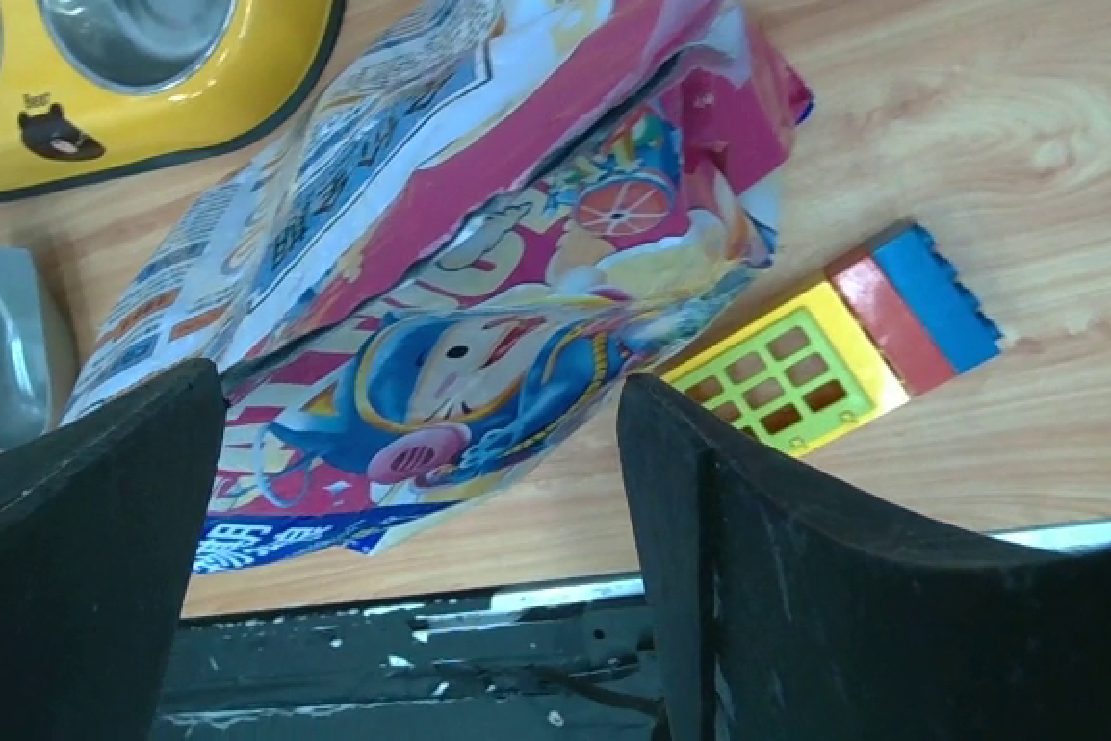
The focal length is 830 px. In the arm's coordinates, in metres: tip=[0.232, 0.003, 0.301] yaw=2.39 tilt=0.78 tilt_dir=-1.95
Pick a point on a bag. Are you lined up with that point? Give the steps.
Bag: pixel (491, 262)
Going straight down, the gripper lands at: (507, 313)
Error right in the picture ≈ 0.002 m
Error up in the picture ≈ 0.015 m
Picture right, in the arm's axes = (cos(yaw), sin(yaw)) = (cos(2.39), sin(2.39)) = (-0.731, 0.683)
Picture up, in the arm's axes = (-sin(yaw), cos(yaw)) = (-0.683, -0.731)
Move = error right × picture right + error up × picture up = 0.002 × (-0.731, 0.683) + 0.015 × (-0.683, -0.731) = (-0.012, -0.010) m
Target = tip + move = (0.232, 0.003) + (-0.012, -0.010) = (0.220, -0.007) m
Length of the move = √((-0.012)² + (-0.010)²) = 0.016 m
Lined up (within 0.02 m)? 0.016 < 0.02, so yes
